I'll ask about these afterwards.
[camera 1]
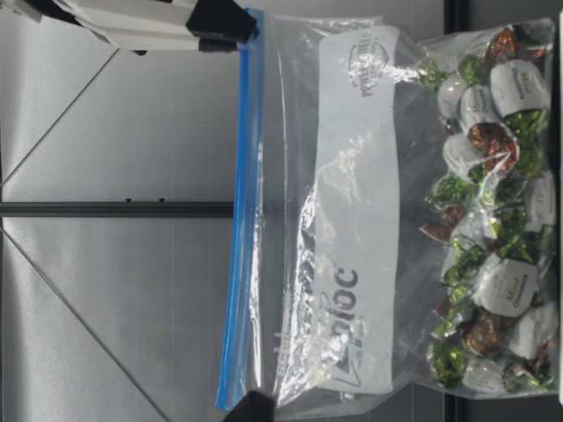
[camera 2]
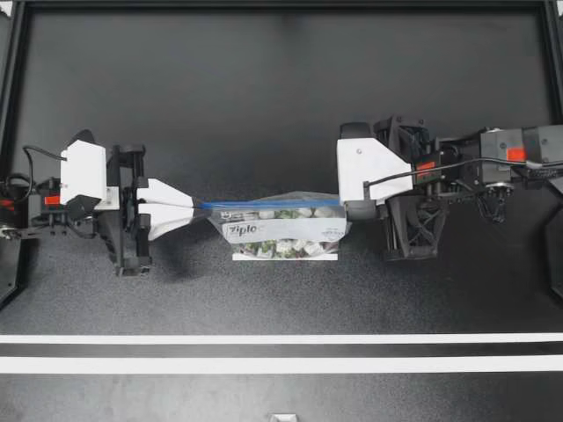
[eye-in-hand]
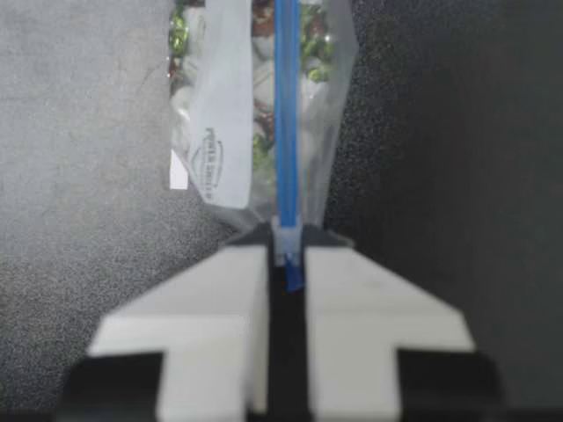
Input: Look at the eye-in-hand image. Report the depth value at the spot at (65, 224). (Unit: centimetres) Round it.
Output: about 22 centimetres
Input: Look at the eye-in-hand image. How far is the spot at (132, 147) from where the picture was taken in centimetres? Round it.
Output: about 22 centimetres
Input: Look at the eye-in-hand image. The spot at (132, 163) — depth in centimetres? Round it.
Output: about 22 centimetres
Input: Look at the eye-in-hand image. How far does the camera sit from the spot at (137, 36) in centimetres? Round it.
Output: about 21 centimetres
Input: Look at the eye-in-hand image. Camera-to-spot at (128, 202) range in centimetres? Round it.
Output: about 22 centimetres
